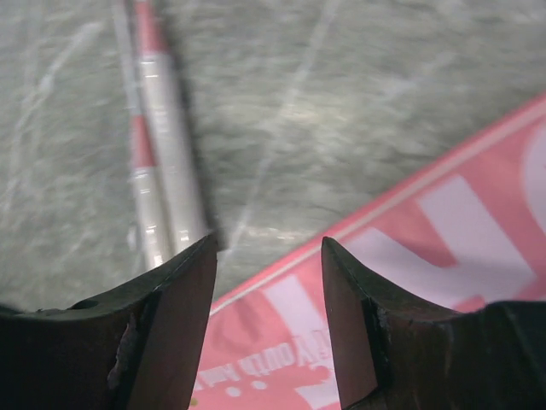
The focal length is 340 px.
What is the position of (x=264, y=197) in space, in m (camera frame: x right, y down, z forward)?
(-0.012, -0.004, 0.257)

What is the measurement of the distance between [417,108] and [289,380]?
0.664 feet

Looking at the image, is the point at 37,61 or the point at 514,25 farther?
the point at 37,61

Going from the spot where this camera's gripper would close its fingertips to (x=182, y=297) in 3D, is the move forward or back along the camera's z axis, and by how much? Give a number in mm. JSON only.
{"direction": "back", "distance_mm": 49}

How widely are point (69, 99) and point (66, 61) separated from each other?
3.5 cm

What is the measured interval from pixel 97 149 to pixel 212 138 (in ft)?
0.431

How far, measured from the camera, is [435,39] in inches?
7.90

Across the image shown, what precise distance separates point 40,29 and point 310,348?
389mm

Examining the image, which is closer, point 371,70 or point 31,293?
point 371,70

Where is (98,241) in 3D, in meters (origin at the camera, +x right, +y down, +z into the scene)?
(-0.181, 0.038, 0.333)

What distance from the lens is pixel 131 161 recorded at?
11.97 inches

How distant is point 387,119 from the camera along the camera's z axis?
21.6cm

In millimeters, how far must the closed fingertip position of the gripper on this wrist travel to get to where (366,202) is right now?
103

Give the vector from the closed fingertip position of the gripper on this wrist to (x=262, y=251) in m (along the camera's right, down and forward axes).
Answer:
(-0.008, 0.019, 0.113)

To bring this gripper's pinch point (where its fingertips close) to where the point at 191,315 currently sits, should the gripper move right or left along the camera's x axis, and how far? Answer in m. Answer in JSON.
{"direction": "left", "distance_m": 0.024}

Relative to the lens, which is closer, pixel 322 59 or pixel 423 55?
pixel 423 55

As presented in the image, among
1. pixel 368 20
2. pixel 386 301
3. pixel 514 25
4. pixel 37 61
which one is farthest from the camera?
pixel 37 61

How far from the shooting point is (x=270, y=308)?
0.231 meters

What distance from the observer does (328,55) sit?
0.742 ft

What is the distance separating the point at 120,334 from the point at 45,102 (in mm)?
371

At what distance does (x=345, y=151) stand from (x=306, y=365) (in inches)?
5.81

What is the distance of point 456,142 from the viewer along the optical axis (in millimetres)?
203

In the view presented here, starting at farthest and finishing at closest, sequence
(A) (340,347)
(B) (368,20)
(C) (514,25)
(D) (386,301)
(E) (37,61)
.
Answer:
1. (E) (37,61)
2. (B) (368,20)
3. (C) (514,25)
4. (A) (340,347)
5. (D) (386,301)

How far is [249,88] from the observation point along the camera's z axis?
0.251m

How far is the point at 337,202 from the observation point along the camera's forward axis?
0.772 feet

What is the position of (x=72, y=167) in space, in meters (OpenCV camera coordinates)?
(-0.209, -0.036, 0.335)

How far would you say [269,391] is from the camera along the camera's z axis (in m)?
0.244
